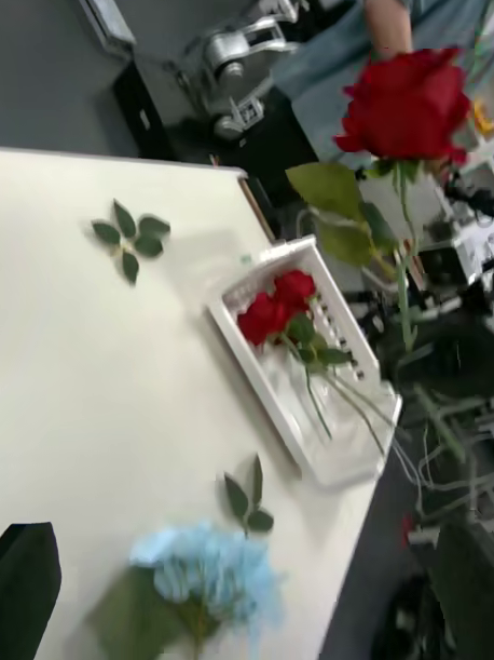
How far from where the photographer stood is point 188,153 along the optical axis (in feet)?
6.616

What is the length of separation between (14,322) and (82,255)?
0.131 metres

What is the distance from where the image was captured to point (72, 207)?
20.52 inches

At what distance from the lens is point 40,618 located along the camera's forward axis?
0.098 meters

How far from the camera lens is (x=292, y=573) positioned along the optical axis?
1.866ft

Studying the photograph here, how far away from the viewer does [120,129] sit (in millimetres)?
1981

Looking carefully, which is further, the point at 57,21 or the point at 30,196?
the point at 57,21

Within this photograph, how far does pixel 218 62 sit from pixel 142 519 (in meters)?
1.846

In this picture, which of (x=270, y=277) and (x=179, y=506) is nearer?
(x=179, y=506)

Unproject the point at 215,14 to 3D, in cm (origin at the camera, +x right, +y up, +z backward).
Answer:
(-28.0, 278.6, -366.5)

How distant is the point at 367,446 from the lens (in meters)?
0.693

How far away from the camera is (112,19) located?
2.137 m

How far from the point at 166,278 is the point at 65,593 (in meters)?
0.393

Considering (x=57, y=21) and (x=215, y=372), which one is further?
(x=57, y=21)

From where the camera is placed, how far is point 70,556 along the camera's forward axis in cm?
36.1

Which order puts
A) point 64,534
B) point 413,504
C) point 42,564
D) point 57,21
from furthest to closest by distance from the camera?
point 413,504 > point 57,21 > point 64,534 > point 42,564

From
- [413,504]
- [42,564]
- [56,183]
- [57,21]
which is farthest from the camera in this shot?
[413,504]

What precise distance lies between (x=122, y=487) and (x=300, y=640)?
0.319 m

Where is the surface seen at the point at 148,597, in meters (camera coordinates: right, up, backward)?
(-0.093, -0.253, -0.399)

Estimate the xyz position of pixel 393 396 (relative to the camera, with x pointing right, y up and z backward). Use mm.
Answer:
(281, -129, -813)

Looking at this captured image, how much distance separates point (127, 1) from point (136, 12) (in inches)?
2.68

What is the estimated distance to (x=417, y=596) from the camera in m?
2.111

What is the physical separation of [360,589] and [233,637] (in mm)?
1850
